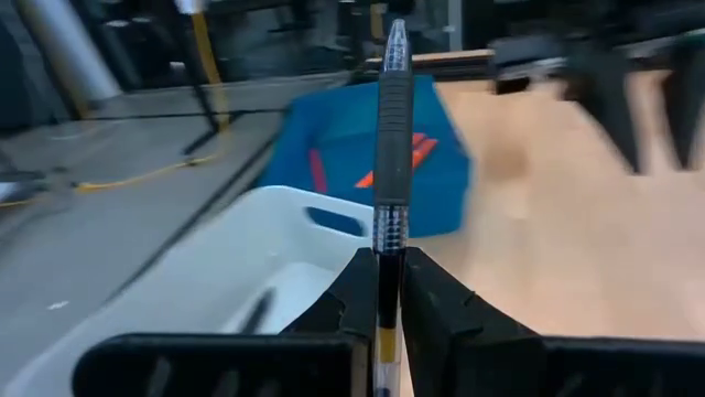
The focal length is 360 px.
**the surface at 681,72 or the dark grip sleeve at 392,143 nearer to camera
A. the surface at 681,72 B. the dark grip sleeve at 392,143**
B

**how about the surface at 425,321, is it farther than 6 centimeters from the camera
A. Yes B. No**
A

